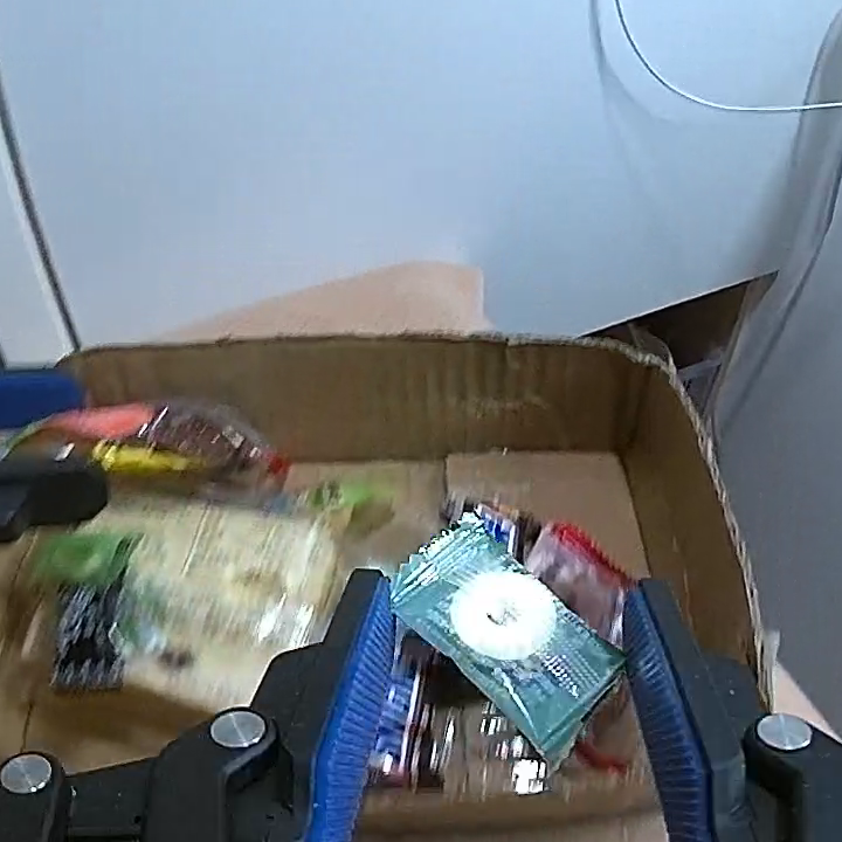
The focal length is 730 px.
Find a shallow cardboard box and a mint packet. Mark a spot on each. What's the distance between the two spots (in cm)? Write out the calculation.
Shallow cardboard box: pixel (589, 435), depth ≈ 31.0 cm
Mint packet: pixel (467, 599), depth ≈ 12.3 cm
Gap in the image plane ≈ 5.0 cm
Depth gap = 31.0 - 12.3 = 18.7 cm
Distance = sqrt(gap in the image plane^2 + depth gap^2) = sqrt(5.0^2 + 18.7^2) = 19.4 cm
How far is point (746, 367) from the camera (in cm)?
78.3
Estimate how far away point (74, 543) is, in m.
0.214
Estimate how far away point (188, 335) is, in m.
0.381
